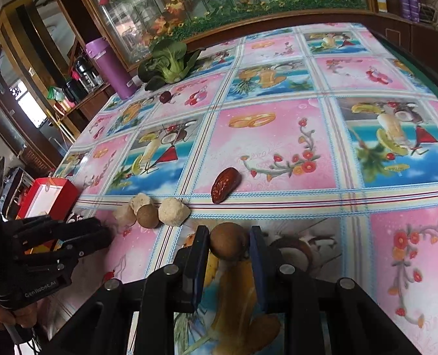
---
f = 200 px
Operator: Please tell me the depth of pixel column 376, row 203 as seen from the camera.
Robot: 10.9 cm.
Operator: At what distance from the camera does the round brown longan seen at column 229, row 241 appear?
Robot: 11.4 cm.
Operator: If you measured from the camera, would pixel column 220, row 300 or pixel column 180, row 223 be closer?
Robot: Pixel column 220, row 300.
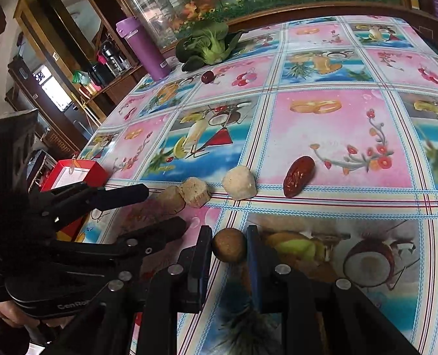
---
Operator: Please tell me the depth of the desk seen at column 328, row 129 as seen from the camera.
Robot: 15.3 cm.
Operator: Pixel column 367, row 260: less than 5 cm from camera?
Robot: No.
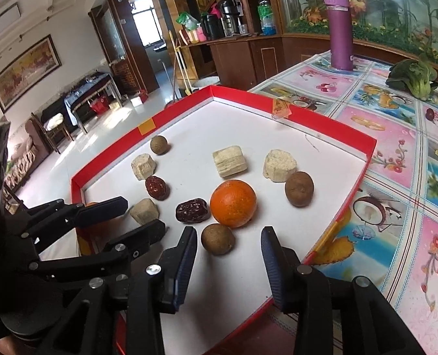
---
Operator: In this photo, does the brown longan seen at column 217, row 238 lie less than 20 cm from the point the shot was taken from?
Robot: Yes.
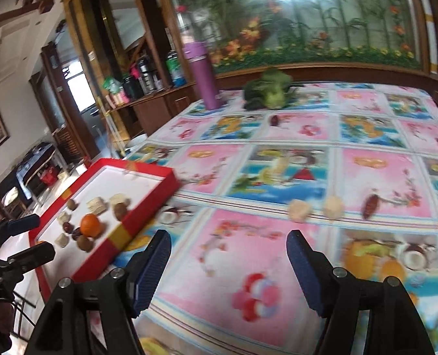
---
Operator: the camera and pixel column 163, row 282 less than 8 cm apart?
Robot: No.
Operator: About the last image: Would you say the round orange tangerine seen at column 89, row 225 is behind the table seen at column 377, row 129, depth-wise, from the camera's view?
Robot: No.
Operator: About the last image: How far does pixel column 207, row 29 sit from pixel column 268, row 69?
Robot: 116.5 cm.
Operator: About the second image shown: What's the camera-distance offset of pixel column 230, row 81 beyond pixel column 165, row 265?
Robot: 14.6 cm.
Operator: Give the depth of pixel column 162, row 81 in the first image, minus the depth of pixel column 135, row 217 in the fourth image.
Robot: 19.6 cm.
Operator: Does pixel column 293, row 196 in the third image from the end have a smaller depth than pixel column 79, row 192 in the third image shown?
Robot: Yes.
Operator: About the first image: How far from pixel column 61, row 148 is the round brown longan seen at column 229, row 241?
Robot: 436.2 cm.
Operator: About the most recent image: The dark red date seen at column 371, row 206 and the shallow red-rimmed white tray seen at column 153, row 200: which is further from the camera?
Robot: The shallow red-rimmed white tray.
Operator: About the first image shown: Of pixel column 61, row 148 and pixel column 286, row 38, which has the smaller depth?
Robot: Pixel column 286, row 38.
